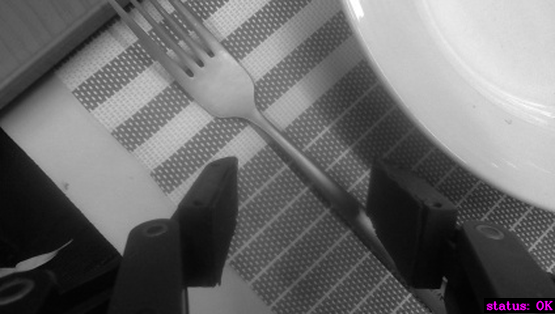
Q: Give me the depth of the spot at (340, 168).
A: 4.9 in
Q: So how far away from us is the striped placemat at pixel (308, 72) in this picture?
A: 4.9 in
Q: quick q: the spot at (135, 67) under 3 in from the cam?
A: nope
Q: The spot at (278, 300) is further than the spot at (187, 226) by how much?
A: 2.1 in
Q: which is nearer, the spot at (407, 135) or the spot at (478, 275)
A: the spot at (478, 275)
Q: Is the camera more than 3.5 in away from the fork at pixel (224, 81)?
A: yep
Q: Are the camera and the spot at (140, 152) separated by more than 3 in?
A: yep
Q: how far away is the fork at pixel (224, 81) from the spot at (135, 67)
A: 1.5 in
